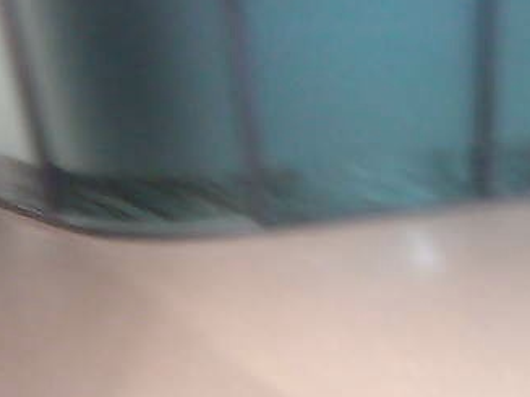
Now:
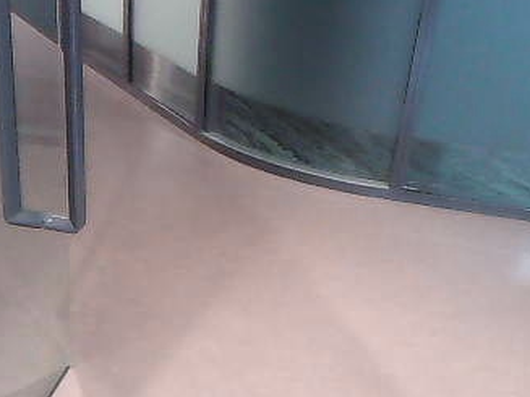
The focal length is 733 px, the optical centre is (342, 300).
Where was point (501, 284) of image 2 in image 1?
[384, 287]
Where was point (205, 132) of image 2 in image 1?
[61, 216]
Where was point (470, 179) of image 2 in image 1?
[330, 192]
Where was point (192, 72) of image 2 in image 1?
[30, 161]
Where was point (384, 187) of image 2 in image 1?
[252, 223]
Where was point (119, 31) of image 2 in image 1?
out of view
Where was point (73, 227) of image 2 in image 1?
out of view
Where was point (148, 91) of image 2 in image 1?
out of view
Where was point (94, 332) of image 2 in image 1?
out of view
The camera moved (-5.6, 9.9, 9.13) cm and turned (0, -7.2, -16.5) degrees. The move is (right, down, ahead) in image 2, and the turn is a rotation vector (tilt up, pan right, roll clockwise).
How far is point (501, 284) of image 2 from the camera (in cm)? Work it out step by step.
In image 1: (384, 287)
Lens distortion: small
Without the rotation = (384, 287) rotated by (0, 7.2, 16.5) degrees = (478, 313)
Parallax in y = 313 - 284 = 29 px
Pixels from centre = 313 - 300 = 13 px
Depth = (focal length * move down - pixels from centre * move ahead) / parallax = (733 * 9.9 - 13 * 9.13) / 29 = (7256.7 - 118.69) / 29 = 7138.01 / 29 = 246.1 cm
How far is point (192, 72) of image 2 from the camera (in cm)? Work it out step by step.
In image 1: (30, 161)
Lens distortion: small
Without the rotation = (30, 161) rotated by (0, 7.2, 16.5) degrees = (182, 100)
Parallax in y = 100 - 72 = 28 px
Pixels from centre = 100 - 300 = -200 px
Depth = (focal length * move down - pixels from centre * move ahead) / parallax = (733 * 9.9 - (-200) * 9.13) / 28 = (7256.7 - (-1826)) / 28 = 9082.7 / 28 = 324.4 cm
